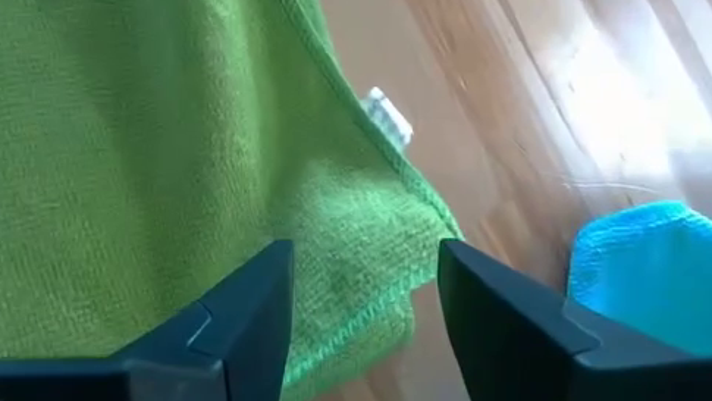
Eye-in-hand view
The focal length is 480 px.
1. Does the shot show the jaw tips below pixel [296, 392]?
No.
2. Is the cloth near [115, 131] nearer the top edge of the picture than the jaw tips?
Yes.
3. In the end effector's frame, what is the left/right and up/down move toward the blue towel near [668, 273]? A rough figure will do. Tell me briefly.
Go 12 cm to the right and 4 cm down.
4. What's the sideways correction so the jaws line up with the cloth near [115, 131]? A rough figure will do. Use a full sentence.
To be in line with the cloth near [115, 131], the fingertips should slide 7 cm to the left.
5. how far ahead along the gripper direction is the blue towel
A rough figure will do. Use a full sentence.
Only counting the approach direction, the blue towel is forward of the fingertip plane by 6 cm.
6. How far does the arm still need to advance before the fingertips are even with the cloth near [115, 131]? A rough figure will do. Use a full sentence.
Along the tool axis, the cloth near [115, 131] sits beyond the tool tip by 4 cm.
